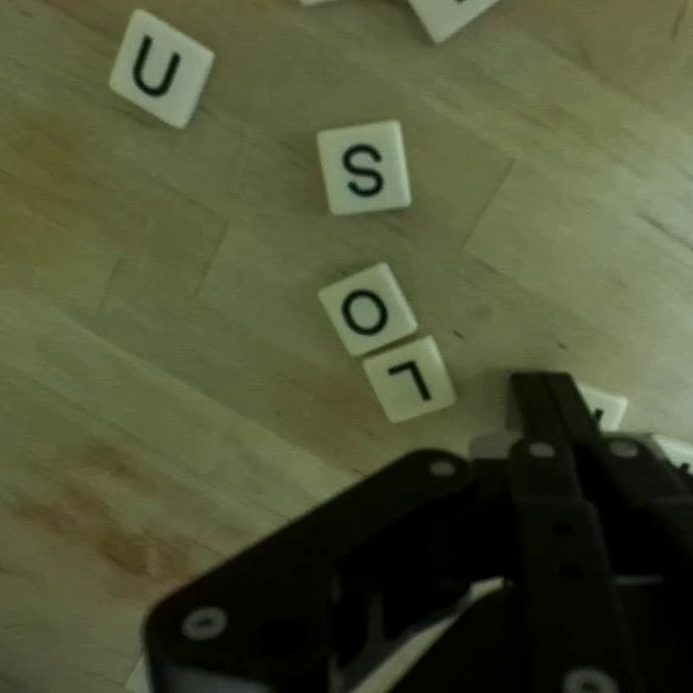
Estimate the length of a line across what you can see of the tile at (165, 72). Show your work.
Actual size ≈ 2.0 cm
Opposite edges: (120, 47), (201, 92)
Size in the image = sqrt((201 - 120)^2 + (92 - 47)^2) = 93 px
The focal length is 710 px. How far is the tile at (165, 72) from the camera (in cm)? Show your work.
Distance = focal length * actual size / size in the image = 710 * 2.0 / 93 = 15.3 cm
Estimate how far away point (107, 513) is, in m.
0.21
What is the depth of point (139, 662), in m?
0.08
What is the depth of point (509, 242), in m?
0.16
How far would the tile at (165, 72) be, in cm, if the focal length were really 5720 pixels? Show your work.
Distance = focal length * actual size / size in the image = 5720 * 2.0 / 93 = 123.0 cm
